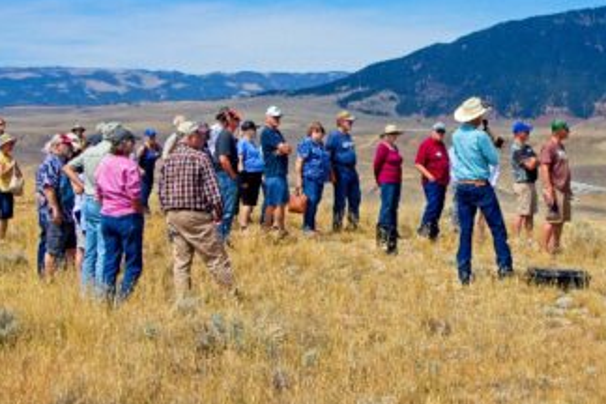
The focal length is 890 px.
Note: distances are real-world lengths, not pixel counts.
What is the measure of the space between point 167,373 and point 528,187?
847 centimetres

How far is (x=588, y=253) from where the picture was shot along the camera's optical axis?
13.9 m

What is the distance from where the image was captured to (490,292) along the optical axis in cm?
1027

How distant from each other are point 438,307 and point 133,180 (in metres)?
3.41

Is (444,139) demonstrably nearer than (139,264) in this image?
No

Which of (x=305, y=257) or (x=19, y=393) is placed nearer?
(x=19, y=393)

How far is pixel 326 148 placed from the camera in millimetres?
14935

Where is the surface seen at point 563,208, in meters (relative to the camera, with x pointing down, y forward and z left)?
(0.12, 12.89, -3.87)

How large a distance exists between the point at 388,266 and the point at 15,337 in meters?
5.69

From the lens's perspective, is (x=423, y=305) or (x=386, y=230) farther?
(x=386, y=230)

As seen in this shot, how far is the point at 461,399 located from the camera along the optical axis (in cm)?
650

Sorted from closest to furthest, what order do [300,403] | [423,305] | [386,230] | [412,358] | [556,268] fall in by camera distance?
1. [300,403]
2. [412,358]
3. [423,305]
4. [556,268]
5. [386,230]

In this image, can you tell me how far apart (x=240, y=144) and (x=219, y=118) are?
0.83 metres

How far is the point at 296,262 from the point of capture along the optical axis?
12.7m

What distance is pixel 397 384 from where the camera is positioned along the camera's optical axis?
6600 mm

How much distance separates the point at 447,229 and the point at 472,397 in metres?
10.6

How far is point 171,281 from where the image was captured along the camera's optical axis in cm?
1120

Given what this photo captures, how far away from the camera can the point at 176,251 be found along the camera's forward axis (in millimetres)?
9673

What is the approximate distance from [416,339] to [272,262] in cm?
465

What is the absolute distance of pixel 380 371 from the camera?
6.97 m

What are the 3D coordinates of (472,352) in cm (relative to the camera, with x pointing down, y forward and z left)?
(129, 771, -147)

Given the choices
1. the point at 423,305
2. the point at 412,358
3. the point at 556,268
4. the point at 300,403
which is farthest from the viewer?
the point at 556,268

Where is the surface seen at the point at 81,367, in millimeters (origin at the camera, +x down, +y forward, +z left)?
(1163, 6772, 1553)
